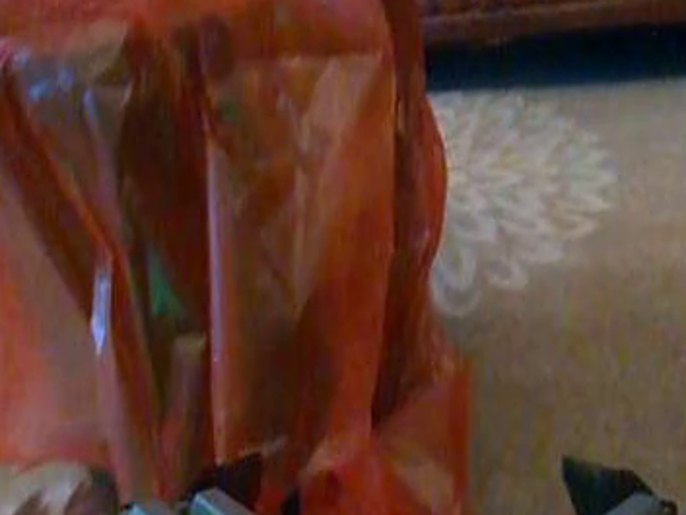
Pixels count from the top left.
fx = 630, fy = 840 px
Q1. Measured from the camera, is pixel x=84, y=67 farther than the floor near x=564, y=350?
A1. no

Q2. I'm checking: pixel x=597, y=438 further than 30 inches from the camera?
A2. no

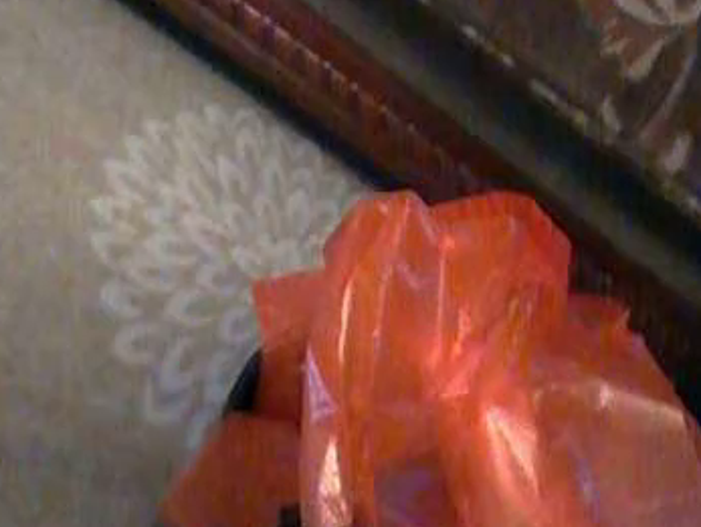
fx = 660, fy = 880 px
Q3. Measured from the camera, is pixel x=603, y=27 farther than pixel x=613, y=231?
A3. no

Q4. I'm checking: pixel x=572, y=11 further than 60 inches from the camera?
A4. no

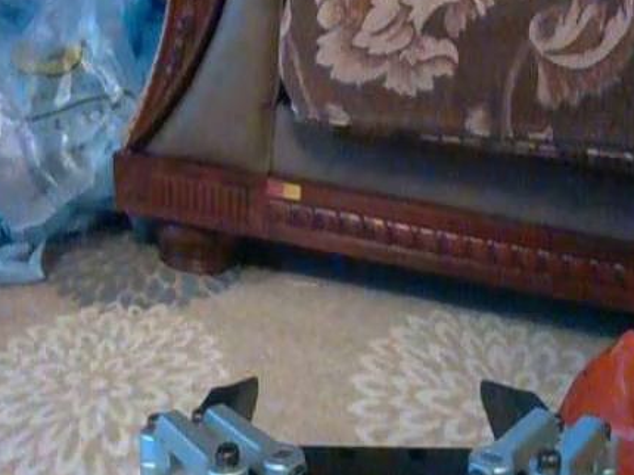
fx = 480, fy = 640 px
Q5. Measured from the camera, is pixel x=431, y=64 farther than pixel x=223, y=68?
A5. no

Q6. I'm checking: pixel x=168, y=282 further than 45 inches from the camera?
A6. no

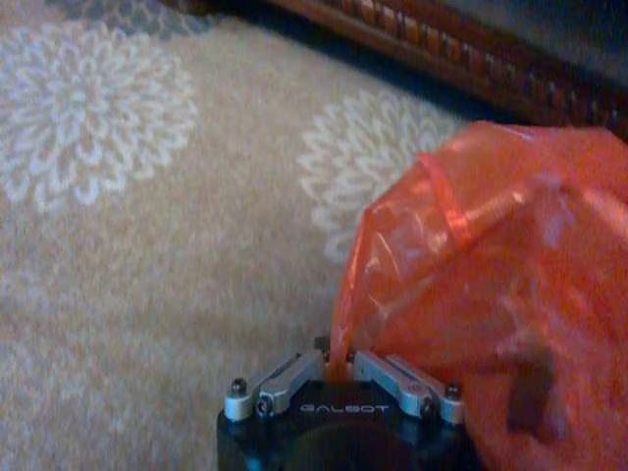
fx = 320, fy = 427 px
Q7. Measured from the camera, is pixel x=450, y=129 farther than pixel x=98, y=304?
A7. yes

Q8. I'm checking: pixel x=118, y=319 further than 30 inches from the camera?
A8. no

